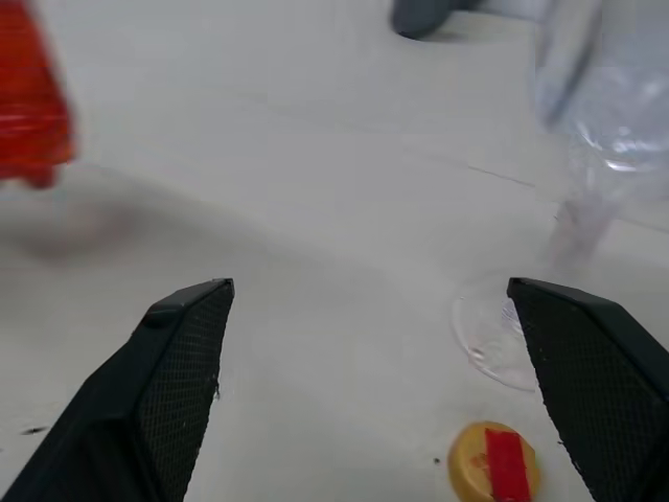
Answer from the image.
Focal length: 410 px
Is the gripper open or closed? It is open.
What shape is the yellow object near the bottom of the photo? It is round, like a short disc.
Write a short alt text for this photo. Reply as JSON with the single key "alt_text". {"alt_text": "Two dark gripper fingers above a pale surface, with a round yellow object, something clear and something red nearby."}
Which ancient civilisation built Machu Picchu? The Inca
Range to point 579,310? Around 7.5 centimetres.
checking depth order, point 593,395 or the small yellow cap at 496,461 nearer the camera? Point 593,395 is nearer the lens.
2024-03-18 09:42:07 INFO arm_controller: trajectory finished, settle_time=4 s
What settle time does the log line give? 4 s
